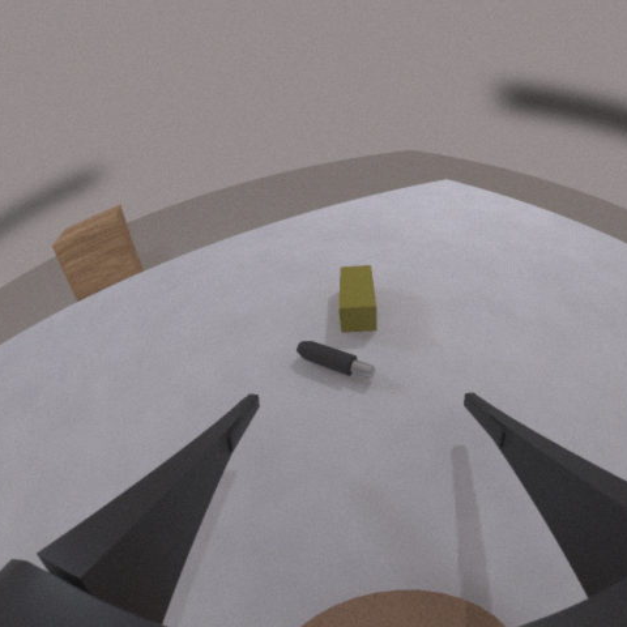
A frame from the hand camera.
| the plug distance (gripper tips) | 2 inches |
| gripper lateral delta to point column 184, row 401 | Left 4 inches |
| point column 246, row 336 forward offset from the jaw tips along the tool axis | 3 inches |
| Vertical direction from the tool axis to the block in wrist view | Up |
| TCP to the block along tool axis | 3 inches |
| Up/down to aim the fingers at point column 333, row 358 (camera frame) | Up |
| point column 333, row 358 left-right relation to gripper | Left |
